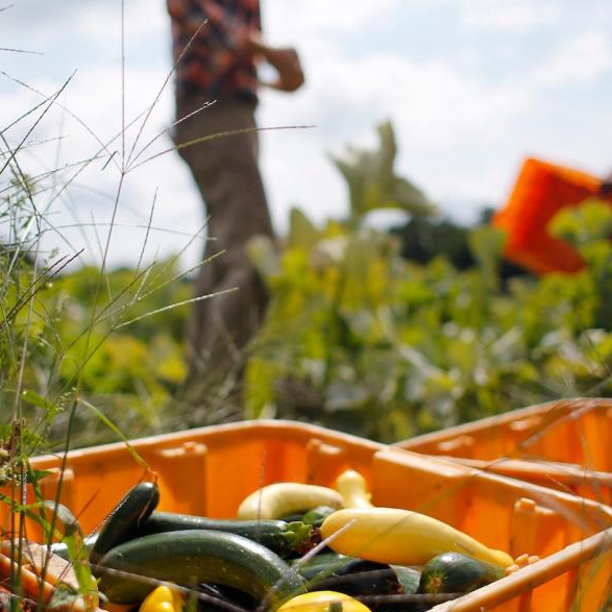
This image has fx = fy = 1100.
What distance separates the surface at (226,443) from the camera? That's 1475 millimeters.
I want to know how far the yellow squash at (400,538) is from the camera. The camera is 1097 millimeters from the yellow squash at (400,538).
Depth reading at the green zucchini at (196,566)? It's about 1052 millimeters away.
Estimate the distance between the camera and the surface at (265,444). I'd say 1527 millimeters.
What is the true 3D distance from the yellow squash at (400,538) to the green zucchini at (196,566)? Around 205 millimeters, point to point.
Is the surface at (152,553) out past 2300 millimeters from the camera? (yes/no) No
